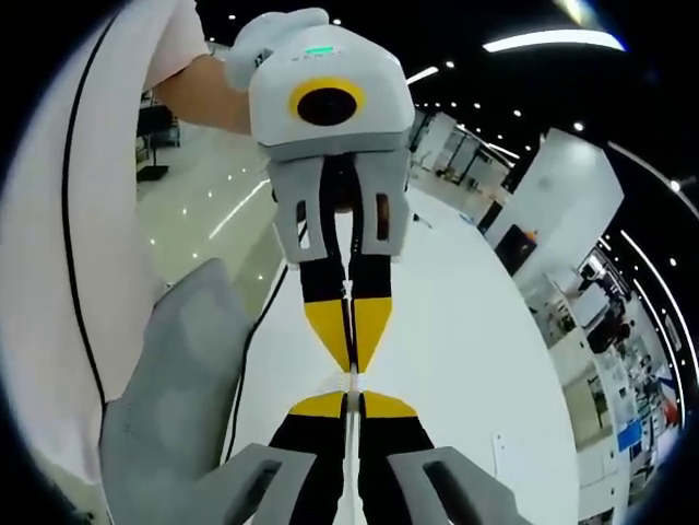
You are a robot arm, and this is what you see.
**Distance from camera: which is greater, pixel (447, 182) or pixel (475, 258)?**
pixel (447, 182)

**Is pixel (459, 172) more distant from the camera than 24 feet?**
No

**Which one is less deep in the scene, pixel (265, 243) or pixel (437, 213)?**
pixel (437, 213)

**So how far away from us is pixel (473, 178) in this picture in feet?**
15.7

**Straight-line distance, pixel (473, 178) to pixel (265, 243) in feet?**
17.2

